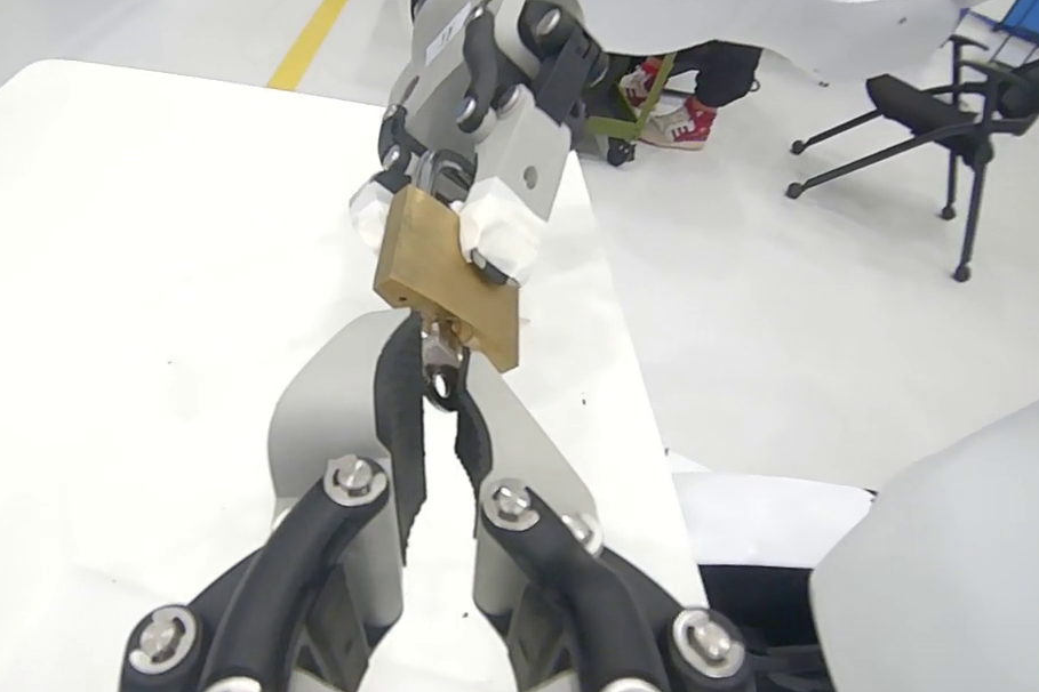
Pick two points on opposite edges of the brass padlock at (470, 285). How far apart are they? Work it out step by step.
True size: about 4.1 cm
Edge pixels: (384, 233), (518, 315)
Apparent size = sqrt((518 - 384)^2 + (315 - 233)^2) = 157 px
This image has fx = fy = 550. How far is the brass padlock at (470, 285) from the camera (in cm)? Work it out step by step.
Depth = focal length * true size / apparent size = 550 * 4.1 / 157 = 14.4 cm
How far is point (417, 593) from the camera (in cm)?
27.8
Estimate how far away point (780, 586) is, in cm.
61.3
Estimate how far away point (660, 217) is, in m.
1.717
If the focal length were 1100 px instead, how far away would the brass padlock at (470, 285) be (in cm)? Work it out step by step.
Depth = focal length * true size / apparent size = 1100 * 4.1 / 157 = 28.7 cm
